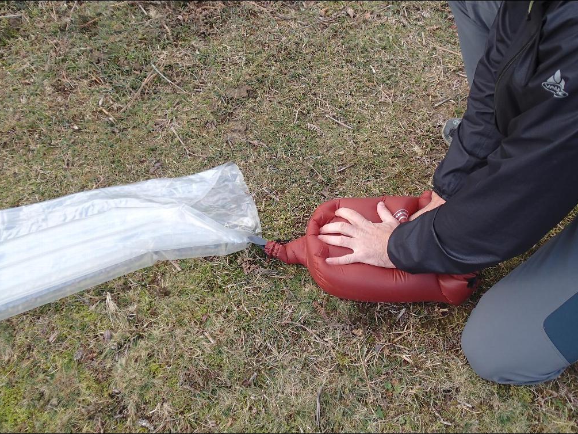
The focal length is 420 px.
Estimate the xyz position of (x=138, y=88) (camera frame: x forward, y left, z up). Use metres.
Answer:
(2.20, 0.79, 0.67)

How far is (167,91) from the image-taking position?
2203 mm

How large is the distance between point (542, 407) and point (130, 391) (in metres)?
1.66

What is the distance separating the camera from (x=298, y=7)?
8.02 ft

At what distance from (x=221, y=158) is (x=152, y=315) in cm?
81

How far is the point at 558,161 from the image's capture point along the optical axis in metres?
1.08

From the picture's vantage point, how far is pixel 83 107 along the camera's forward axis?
213 cm

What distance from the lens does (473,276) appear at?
1574mm

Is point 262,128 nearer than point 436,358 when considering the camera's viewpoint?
No

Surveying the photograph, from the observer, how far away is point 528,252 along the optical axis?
1.92m

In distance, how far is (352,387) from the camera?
1709 millimetres

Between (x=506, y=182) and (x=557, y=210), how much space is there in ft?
0.55

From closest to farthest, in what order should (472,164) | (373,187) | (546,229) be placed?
(546,229) < (472,164) < (373,187)

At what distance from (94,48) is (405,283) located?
1999 mm

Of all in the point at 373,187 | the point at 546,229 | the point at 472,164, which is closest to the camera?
the point at 546,229

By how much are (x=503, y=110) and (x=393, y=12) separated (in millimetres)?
1419

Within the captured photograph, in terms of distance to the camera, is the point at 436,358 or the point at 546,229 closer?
the point at 546,229

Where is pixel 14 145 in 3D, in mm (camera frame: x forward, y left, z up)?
(2031, 1324, 345)

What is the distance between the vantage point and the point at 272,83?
7.40 feet

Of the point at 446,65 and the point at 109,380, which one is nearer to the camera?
the point at 109,380

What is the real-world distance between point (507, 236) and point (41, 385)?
70.5 inches

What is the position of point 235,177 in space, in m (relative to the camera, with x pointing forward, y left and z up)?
(1.99, 0.25, 0.19)

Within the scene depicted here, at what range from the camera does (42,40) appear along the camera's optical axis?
225cm
